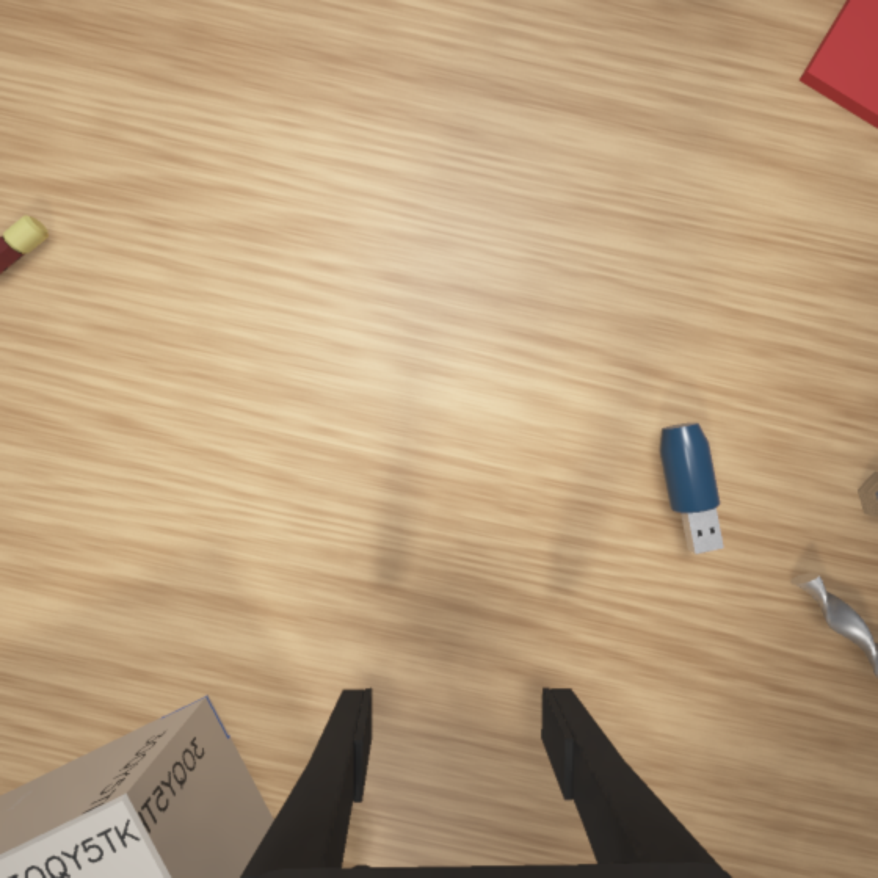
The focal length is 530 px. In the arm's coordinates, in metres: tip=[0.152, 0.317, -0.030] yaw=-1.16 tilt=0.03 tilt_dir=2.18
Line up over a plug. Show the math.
Plug: at (692, 485)
Where the gripper would land: (454, 664)
Gap right in the picture ≈ 0.063 m
Gap up in the picture ≈ 0.057 m
Picture right, in the arm's axes = (cos(yaw), sin(yaw)) = (cos(-1.16), sin(-1.16)) = (0.399, -0.917)
Picture up, in the arm's axes = (-sin(yaw), cos(yaw)) = (0.917, 0.399)
Move = gap right × picture right + gap up × picture up = 0.063 × (0.399, -0.917) + 0.057 × (0.917, 0.399) = (0.077, -0.035) m
Target = tip + move = (0.152, 0.317) + (0.077, -0.035) = (0.229, 0.282) m
Length of the move = √(0.077² + (-0.035)²) = 0.085 m
Already lined up (within 0.02 m)? 0.085 ≥ 0.02, so no
